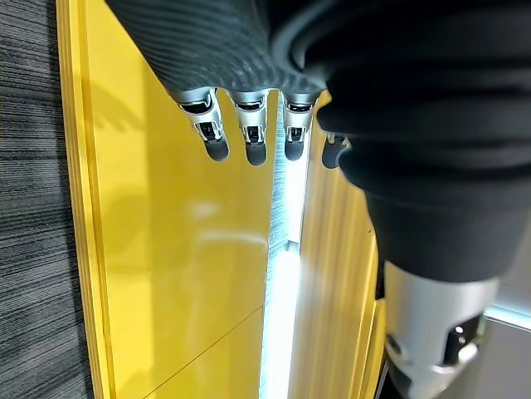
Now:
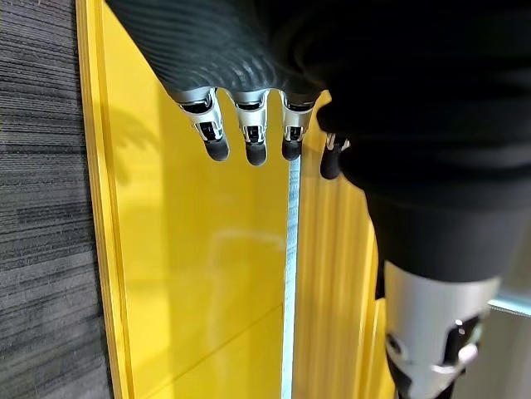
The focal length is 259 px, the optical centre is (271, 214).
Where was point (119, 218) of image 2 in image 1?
[102, 233]
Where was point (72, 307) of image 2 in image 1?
[48, 318]
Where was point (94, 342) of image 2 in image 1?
[71, 351]
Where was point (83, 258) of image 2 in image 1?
[59, 267]
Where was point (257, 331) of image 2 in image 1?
[238, 333]
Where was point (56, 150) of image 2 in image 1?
[29, 156]
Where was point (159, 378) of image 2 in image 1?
[142, 387]
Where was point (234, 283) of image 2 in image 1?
[217, 288]
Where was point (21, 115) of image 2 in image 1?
out of view
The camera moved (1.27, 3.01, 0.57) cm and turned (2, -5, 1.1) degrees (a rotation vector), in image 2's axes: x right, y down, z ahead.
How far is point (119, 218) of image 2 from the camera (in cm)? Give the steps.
In image 1: (102, 233)
Lens distortion: small
Without the rotation = (102, 233) rotated by (-2, 5, -1.1) degrees = (133, 244)
Parallax in y = 244 - 218 = 26 px
Pixels from centre = 244 - 214 = 30 px
Depth = (focal length × move down - pixels from centre × move ahead) / parallax = (259 × 3.01 - 30 × 0.57) / 26 = (779.59 - 17.1) / 26 = 762.49 / 26 = 29.3 cm
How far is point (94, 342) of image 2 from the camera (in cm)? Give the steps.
In image 1: (71, 351)
Lens distortion: small
Without the rotation = (71, 351) rotated by (-2, 5, -1.1) degrees = (104, 358)
Parallax in y = 358 - 342 = 16 px
Pixels from centre = 358 - 214 = 144 px
Depth = (focal length × move down - pixels from centre × move ahead) / parallax = (259 × 3.01 - 144 × 0.57) / 16 = (779.59 - 82.08) / 16 = 697.51 / 16 = 43.6 cm
